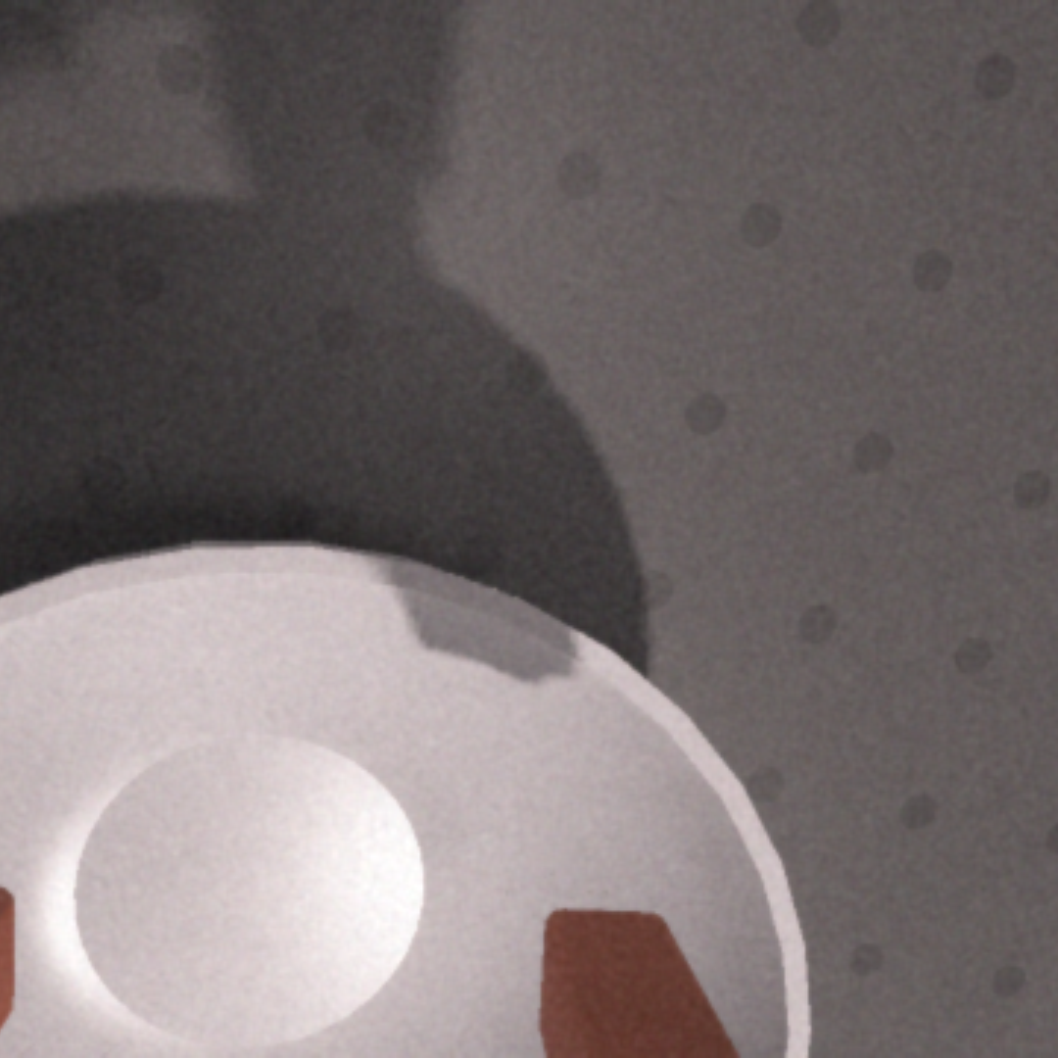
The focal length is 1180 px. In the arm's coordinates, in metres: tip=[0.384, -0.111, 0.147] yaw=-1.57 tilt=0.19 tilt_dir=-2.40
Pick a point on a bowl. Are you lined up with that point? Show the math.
Bowl: pixel (242, 818)
Going straight down, the gripper lands at: (268, 755)
Offset right in the picture ≈ -0.004 m
Offset up in the picture ≈ -0.011 m
Picture right, in the arm's axes = (cos(yaw), sin(yaw)) = (cos(-1.57), sin(-1.57)) = (0.001, -1.000)
Picture up, in the arm's axes = (-sin(yaw), cos(yaw)) = (1.000, 0.001)
Move = offset right × picture right + offset up × picture up = -0.004 × (0.001, -1.000) + (-0.011) × (1.000, 0.001) = (-0.011, 0.004) m
New position = tip + move = (0.384, -0.111) + (-0.011, 0.004) = (0.373, -0.107) m
Length of the move = √((-0.011)² + 0.004²) = 0.012 m
Lined up (within 0.02 m)? 0.012 < 0.02, so yes
